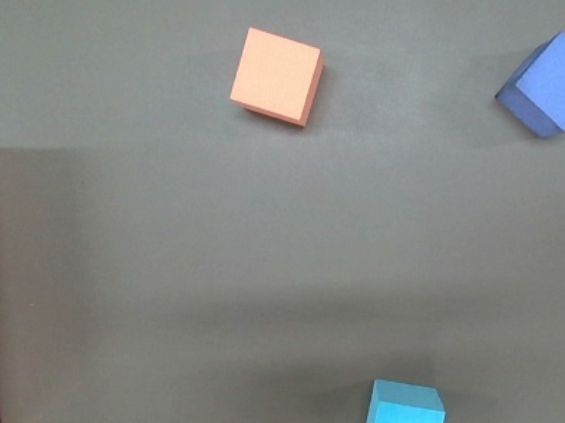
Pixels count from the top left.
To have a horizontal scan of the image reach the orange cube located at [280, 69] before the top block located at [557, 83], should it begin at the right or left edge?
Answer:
left
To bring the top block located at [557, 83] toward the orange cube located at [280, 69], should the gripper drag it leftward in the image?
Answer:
yes
